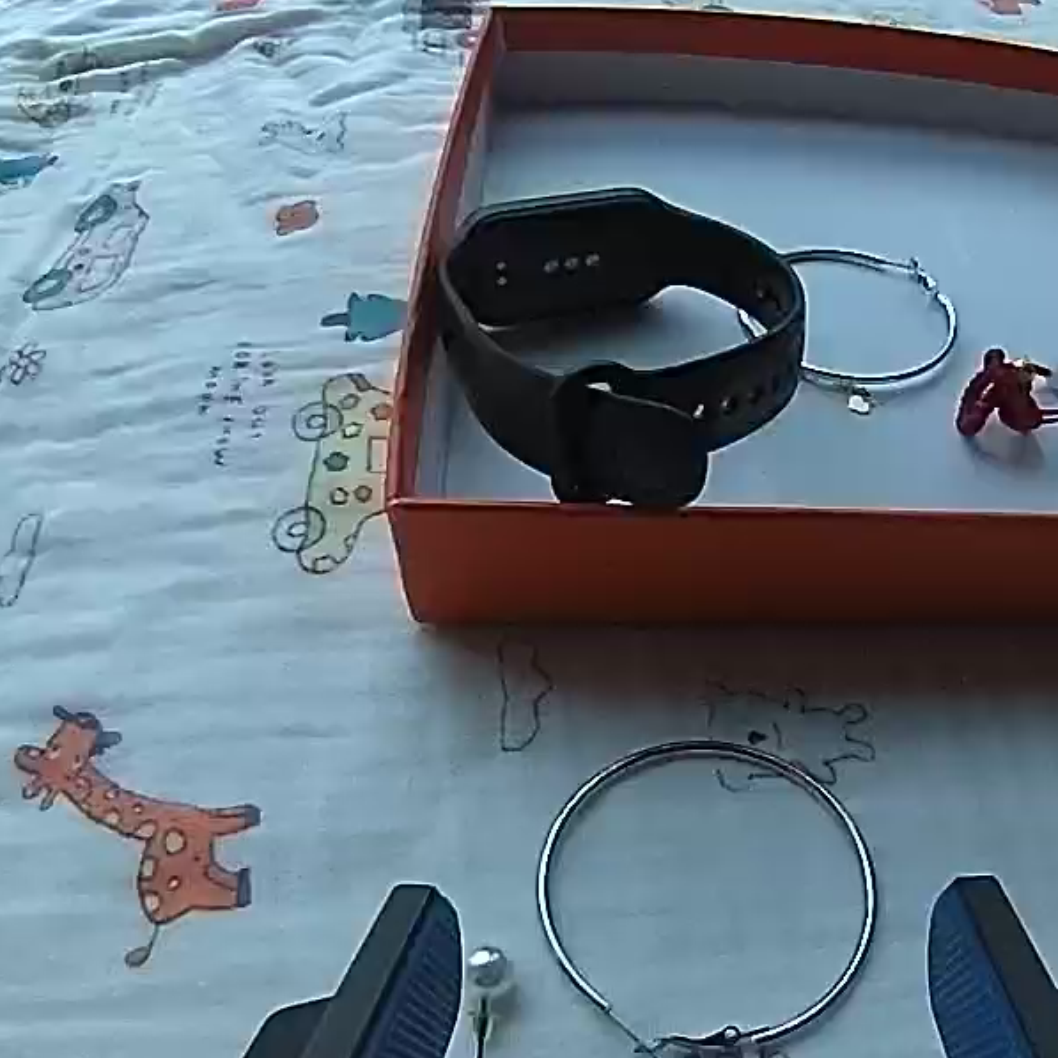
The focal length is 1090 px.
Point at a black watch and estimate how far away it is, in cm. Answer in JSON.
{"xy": [617, 431], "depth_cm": 15.4}
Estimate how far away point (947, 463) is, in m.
0.216
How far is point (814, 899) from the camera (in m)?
0.160
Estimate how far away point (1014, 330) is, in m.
0.245
